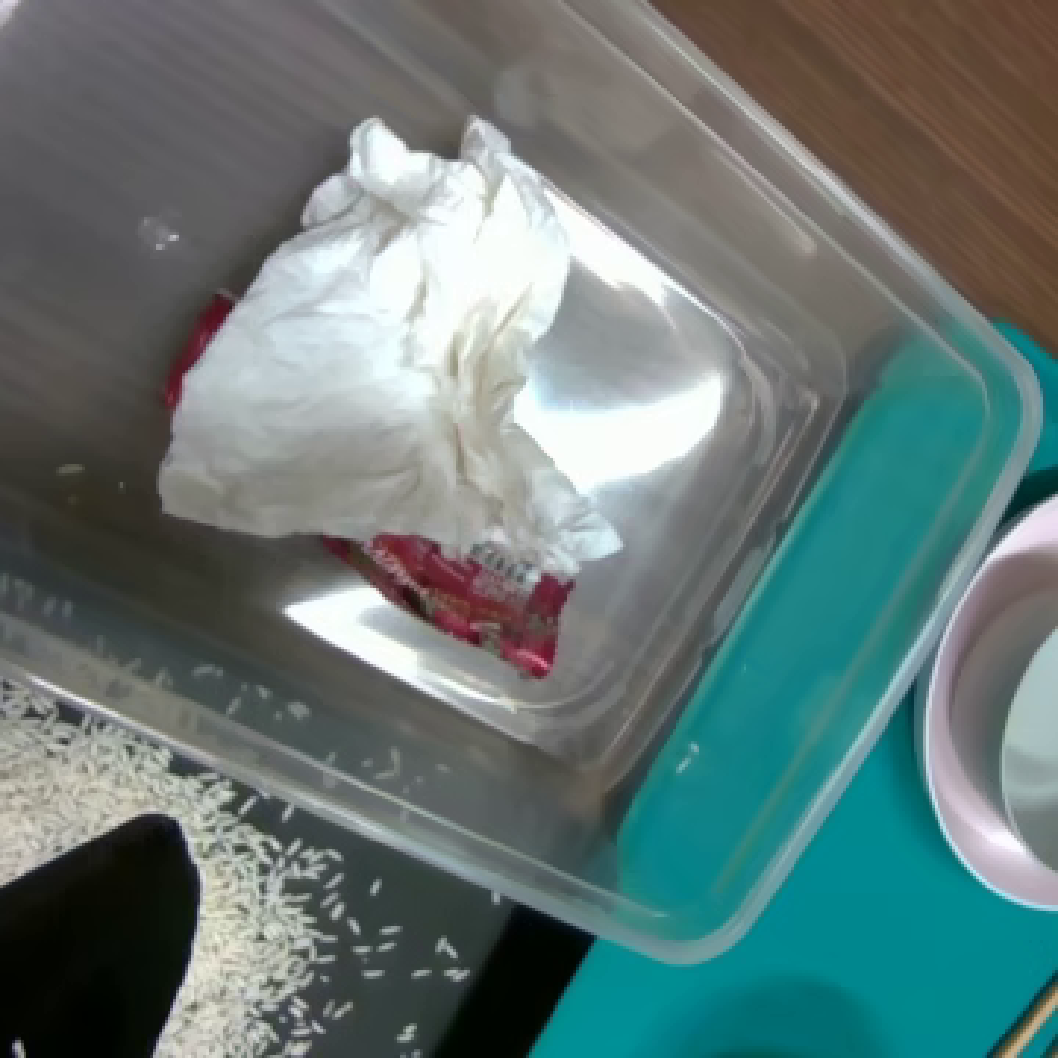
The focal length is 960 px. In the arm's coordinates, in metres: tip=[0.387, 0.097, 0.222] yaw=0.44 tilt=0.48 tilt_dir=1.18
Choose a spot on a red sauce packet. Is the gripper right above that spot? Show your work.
Red sauce packet: pixel (459, 574)
Where the gripper would land: (413, 560)
Gap right in the picture ≈ 0.013 m
Gap up in the picture ≈ -0.005 m
Picture right, in the arm's axes = (cos(yaw), sin(yaw)) = (cos(0.44), sin(0.44)) = (0.905, 0.426)
Picture up, in the arm's axes = (-sin(yaw), cos(yaw)) = (-0.426, 0.905)
Move = gap right × picture right + gap up × picture up = 0.013 × (0.905, 0.426) + (-0.005) × (-0.426, 0.905) = (0.014, 0.001) m
New position = tip + move = (0.387, 0.097) + (0.014, 0.001) = (0.401, 0.098) m
Distance to move = √(0.014² + 0.001²) = 0.014 m
Lined up (within 0.02 m)? 0.014 < 0.02, so yes
